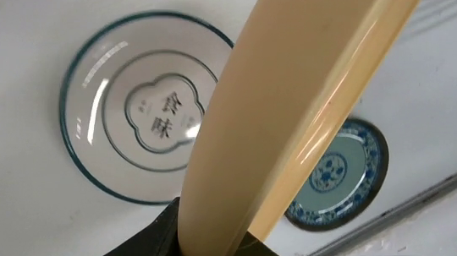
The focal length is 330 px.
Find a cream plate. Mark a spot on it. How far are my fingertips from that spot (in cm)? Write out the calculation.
Where the fingertips would meet: pixel (198, 204), depth ≈ 14.9 cm
Cream plate: pixel (140, 83), depth ≈ 29.3 cm
Forward = object depth - fingertip depth = 29.3 - 14.9 = 14.4 cm
Right of the fingertips ≈ -5.7 cm
Down from the fingertips ≈ -9.2 cm
Distance = √(forward² + right² + down²) = √(14.4² + (-5.7)² + (-9.2)²) = 18.0 cm
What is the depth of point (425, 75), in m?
0.39
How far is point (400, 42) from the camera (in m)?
0.36
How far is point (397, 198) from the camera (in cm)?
46.5
